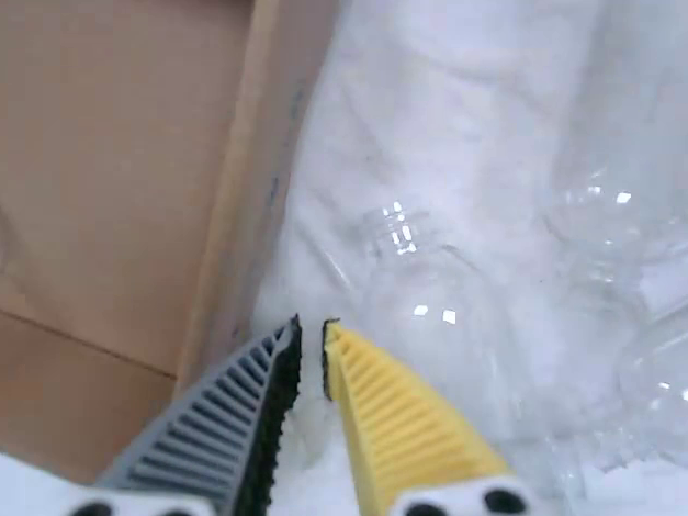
[request] Distance of pixel column 354, row 146 relative to pixel column 668, row 348 (centimeters)?
[reply] About 11.1 centimeters.
[request] What depth would a depth sensor at the camera report for pixel column 211, row 107 (centimeters)?
[reply] About 14.6 centimeters.
[request] What's the length of the vector from pixel column 616, row 470 to pixel column 335, row 249 (centimeters)?
[reply] About 12.1 centimeters.
[request] Which one is more distant from the lens: pixel column 354, row 146 or pixel column 616, row 470?
[reply] Pixel column 616, row 470.
[request] quick q: pixel column 548, row 161 under 20 centimeters from the cam?
[reply] Yes.
[request] How far away does pixel column 427, row 267 sit from the point where this was shot (centimeters)?
[reply] About 15.3 centimeters.
[request] i need the depth for pixel column 668, row 348
Give it in centimeters.
[reply] About 14.8 centimeters.
[request] In three-dimensional space, how far apart are pixel column 548, row 161 and pixel column 211, row 107 (centimeters)?
[reply] About 9.8 centimeters.
